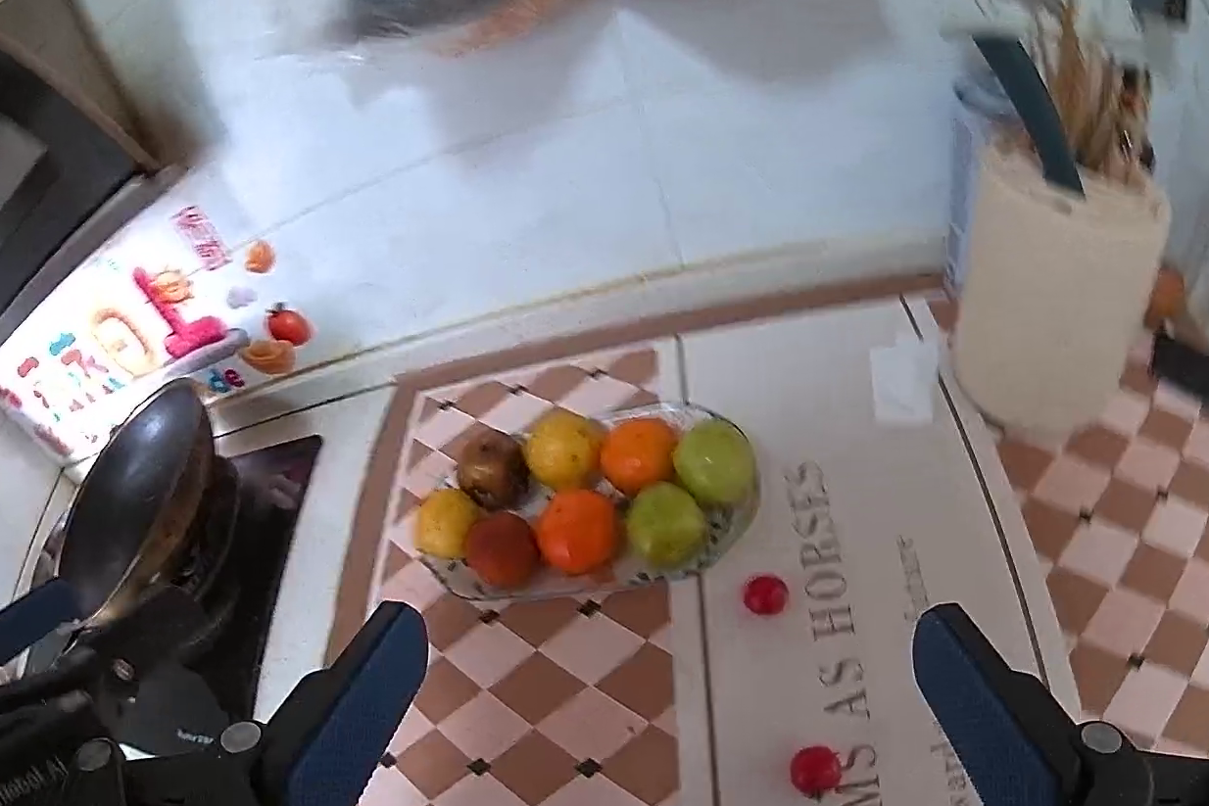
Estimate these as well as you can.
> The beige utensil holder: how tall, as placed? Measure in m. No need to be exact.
roughly 0.20 metres
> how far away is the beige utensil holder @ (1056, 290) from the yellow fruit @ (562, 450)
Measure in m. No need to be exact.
roughly 0.37 metres
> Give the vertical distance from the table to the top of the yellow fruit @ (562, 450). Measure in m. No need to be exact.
roughly 0.07 metres
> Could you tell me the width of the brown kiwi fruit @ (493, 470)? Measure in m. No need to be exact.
roughly 0.06 metres
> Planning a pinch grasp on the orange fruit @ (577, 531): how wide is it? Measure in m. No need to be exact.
roughly 0.06 metres
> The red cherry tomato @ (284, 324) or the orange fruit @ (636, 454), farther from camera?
the red cherry tomato
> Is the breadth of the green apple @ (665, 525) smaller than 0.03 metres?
no
